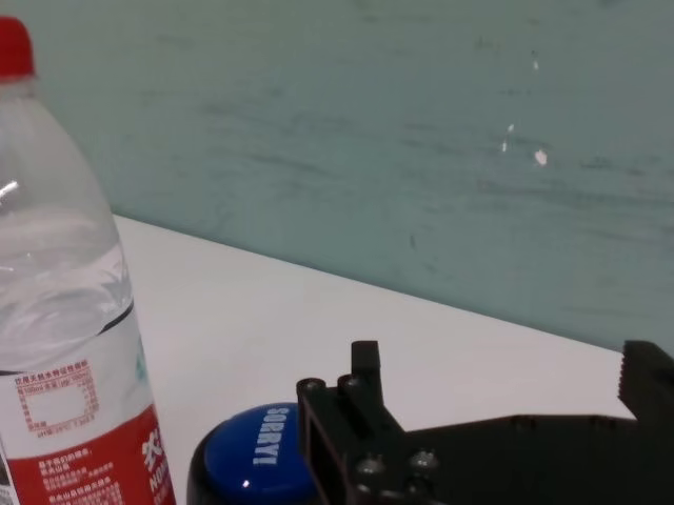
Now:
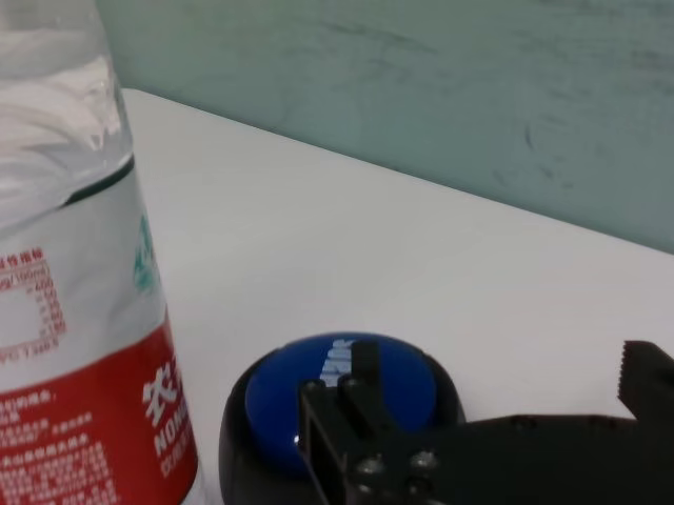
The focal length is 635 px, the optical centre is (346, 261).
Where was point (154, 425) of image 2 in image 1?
[149, 470]
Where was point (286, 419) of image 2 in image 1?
[240, 467]
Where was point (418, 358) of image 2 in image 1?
hidden
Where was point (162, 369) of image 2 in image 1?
[153, 433]
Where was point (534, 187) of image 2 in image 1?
[421, 278]
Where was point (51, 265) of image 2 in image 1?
[91, 369]
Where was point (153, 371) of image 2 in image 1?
[148, 434]
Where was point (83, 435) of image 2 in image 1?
[107, 477]
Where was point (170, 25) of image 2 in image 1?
[108, 151]
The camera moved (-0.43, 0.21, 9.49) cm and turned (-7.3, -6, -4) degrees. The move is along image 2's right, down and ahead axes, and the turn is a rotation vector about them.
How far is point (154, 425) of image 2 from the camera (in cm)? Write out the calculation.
Match in image 1: (149, 470)
Lens distortion: small
Corrected for the turn = (149, 470) rotated by (7.3, 6, 4) degrees = (214, 368)
Shift in x = 214 − 154 = 60 px
Pixels from centre = 214 − 346 = -132 px
Depth = (focal length × move right − pixels from centre × move ahead) / shift = (635 × (-0.43) − (-132) × 9.49) / 60 = (-273.05 − (-1252.68)) / 60 = 979.63 / 60 = 16.3 cm
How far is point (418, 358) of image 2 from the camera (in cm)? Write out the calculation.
Match in image 1: hidden, so can't triangulate
Estimated depth ≈ 22.3 cm
